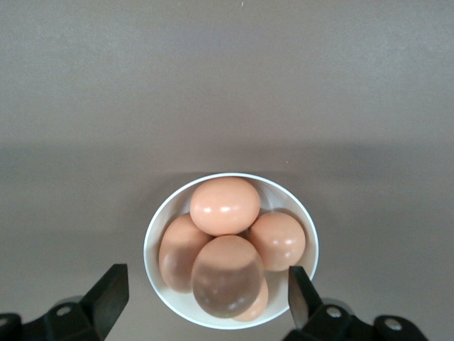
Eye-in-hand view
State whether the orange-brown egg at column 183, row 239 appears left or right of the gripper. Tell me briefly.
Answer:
Left, no doubt.
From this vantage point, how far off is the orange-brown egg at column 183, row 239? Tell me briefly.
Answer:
20.2 centimetres or so.
